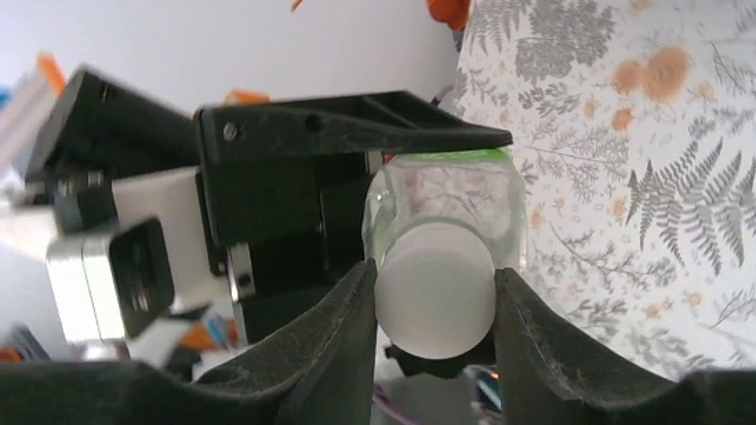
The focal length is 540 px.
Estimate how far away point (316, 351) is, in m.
0.085
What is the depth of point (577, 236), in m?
0.535
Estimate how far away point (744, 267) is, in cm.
38.5
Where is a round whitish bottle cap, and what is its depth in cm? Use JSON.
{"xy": [433, 293], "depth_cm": 14.3}
